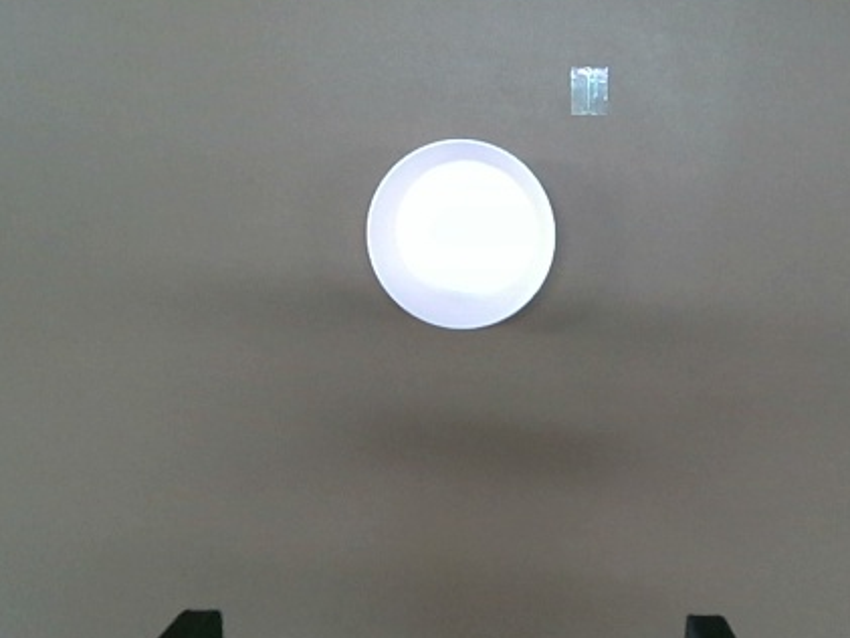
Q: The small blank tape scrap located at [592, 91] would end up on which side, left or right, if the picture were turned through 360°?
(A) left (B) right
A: B
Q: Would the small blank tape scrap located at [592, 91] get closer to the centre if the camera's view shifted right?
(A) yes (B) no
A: A
